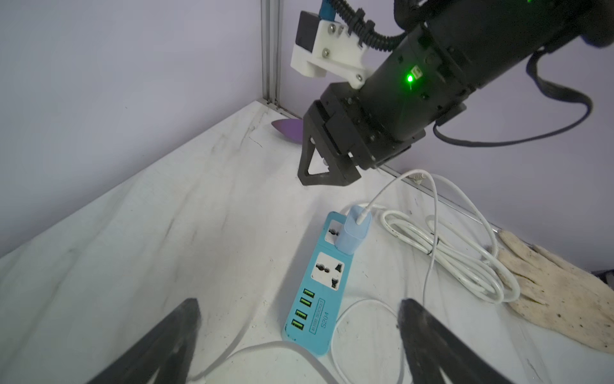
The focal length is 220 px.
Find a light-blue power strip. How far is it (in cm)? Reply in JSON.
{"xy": [314, 312], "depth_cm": 24.1}
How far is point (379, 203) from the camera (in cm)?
38.7
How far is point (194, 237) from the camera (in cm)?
30.2
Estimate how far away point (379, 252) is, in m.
0.33
